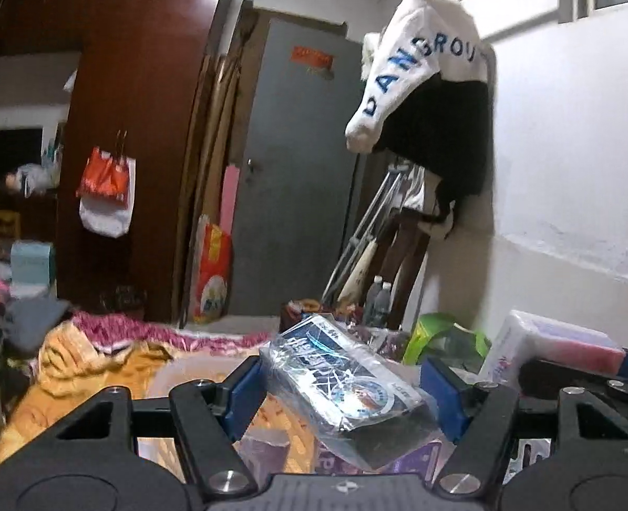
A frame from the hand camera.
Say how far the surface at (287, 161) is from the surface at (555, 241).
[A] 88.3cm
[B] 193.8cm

B

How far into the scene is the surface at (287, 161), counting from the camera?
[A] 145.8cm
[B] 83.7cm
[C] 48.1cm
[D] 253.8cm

D

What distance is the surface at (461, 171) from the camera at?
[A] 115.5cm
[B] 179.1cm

A

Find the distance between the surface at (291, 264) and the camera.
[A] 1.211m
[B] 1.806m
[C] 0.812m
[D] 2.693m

D

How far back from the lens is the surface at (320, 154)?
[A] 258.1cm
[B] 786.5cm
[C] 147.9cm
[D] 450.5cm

A

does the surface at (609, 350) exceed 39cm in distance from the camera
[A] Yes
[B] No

B

